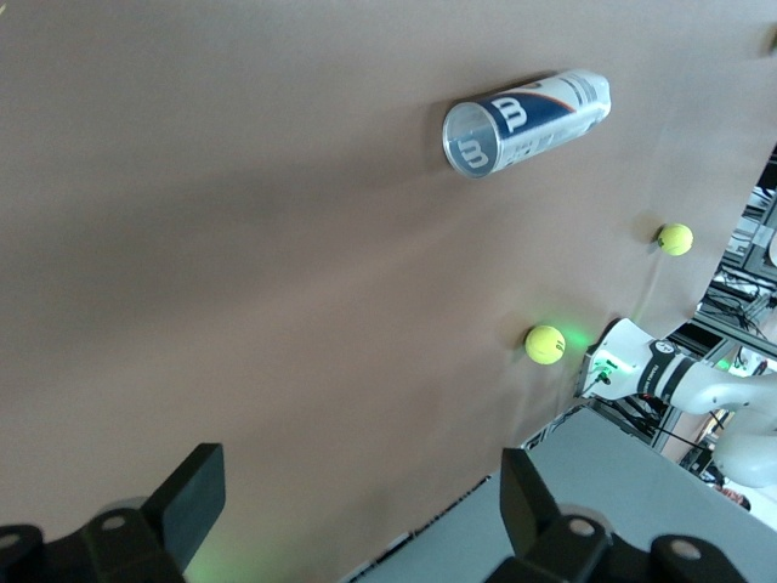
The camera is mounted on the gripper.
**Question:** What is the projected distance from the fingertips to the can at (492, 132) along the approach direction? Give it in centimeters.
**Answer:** 31.8 cm.

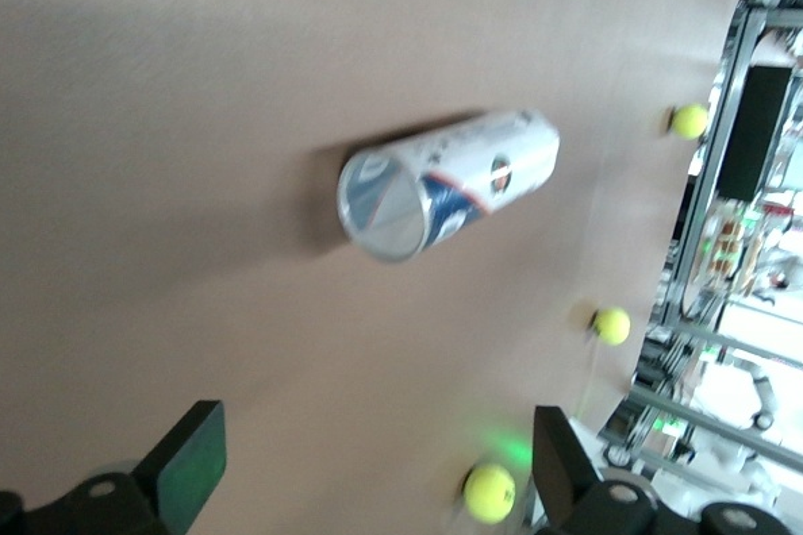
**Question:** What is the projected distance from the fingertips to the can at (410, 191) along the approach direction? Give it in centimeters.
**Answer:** 17.5 cm.

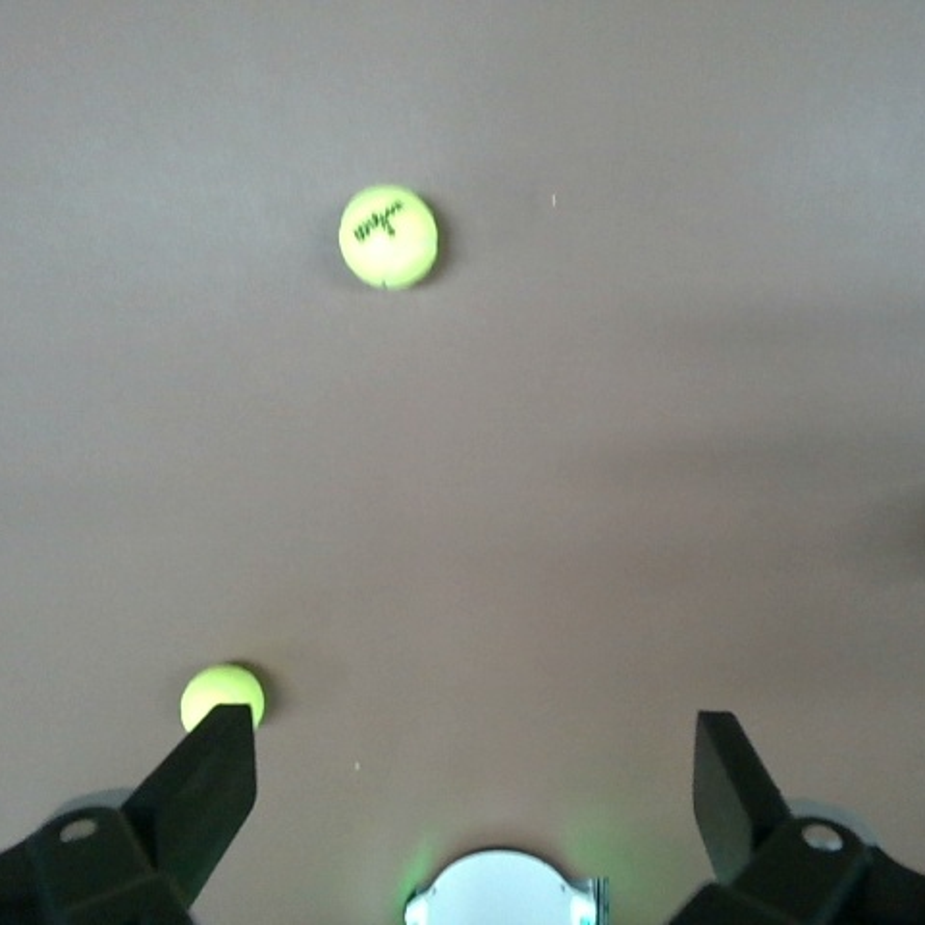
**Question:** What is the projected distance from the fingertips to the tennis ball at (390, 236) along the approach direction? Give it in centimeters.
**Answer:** 35.8 cm.

